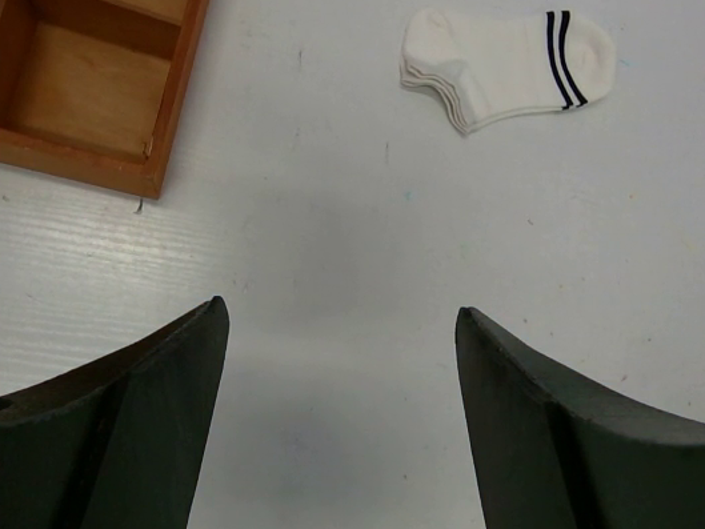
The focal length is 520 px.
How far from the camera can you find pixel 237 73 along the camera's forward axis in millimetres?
336

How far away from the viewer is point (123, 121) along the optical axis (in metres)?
0.31

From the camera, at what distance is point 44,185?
29.5 cm

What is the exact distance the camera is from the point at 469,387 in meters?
0.14

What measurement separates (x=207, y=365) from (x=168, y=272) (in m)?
0.20

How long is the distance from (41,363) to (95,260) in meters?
0.06

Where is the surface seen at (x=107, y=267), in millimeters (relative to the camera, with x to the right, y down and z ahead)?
(-141, 1, 302)

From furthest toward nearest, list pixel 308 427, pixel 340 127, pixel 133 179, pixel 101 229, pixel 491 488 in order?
pixel 340 127 > pixel 308 427 > pixel 101 229 > pixel 133 179 > pixel 491 488

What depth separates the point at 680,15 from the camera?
1.552ft

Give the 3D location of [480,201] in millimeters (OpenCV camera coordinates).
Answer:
(95, -47, 385)

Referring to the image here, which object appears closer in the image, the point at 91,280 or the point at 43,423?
the point at 43,423

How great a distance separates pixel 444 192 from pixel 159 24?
212 mm

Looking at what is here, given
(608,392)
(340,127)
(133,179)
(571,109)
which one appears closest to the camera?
(608,392)

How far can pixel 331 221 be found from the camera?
347mm

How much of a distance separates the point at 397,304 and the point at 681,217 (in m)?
0.28

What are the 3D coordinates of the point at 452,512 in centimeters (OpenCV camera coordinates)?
(6.8, 16.9, 35.6)

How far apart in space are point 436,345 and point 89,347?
0.714 ft

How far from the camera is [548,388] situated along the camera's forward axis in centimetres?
8.8

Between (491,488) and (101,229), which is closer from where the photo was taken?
(491,488)

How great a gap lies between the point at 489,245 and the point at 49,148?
28.5cm

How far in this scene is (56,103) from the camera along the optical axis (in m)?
0.30

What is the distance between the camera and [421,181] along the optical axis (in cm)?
37.1

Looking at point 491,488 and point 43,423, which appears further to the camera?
point 491,488
